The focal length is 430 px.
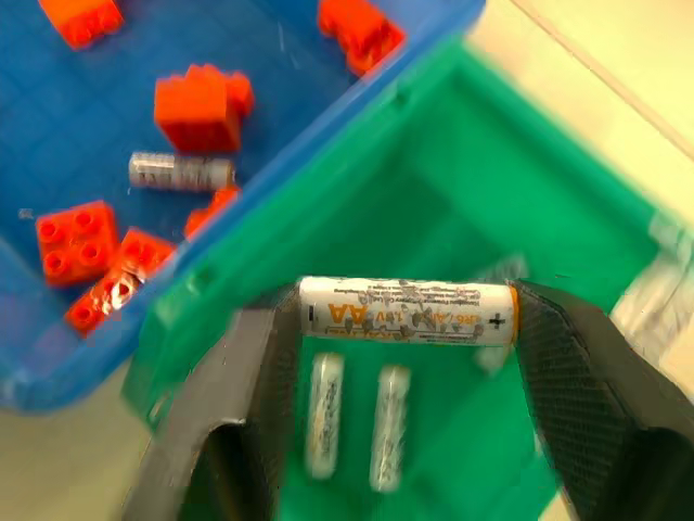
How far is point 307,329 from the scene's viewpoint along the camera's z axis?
9.8cm

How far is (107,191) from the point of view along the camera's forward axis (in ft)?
0.66

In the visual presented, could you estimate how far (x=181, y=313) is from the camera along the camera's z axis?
11.7 centimetres

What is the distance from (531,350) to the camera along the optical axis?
0.286 ft

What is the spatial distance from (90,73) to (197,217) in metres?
0.10

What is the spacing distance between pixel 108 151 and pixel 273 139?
8.0 cm

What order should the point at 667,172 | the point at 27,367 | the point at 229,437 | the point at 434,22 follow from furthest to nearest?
the point at 667,172 > the point at 434,22 > the point at 27,367 > the point at 229,437

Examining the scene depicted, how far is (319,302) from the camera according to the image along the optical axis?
97 mm

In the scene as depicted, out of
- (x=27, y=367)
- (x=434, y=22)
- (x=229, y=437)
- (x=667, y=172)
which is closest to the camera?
(x=229, y=437)

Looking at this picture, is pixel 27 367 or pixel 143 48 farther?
pixel 143 48

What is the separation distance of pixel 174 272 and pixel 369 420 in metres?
0.10

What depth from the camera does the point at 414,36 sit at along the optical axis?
0.17 metres

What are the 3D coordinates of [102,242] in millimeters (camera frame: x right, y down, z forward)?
(-102, -7, 182)

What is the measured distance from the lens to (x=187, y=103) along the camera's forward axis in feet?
0.61

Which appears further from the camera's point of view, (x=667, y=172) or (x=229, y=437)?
(x=667, y=172)

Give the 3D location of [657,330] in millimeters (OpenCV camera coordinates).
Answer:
(100, 22, 133)

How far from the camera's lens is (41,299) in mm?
178

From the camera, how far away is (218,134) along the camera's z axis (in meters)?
0.20

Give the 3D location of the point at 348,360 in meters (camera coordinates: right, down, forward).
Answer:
(0.003, 0.045, 0.190)

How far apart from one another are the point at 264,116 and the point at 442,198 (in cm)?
9.9

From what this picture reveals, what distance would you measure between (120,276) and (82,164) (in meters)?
0.07

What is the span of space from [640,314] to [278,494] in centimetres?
12.7

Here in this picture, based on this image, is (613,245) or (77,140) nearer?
(613,245)
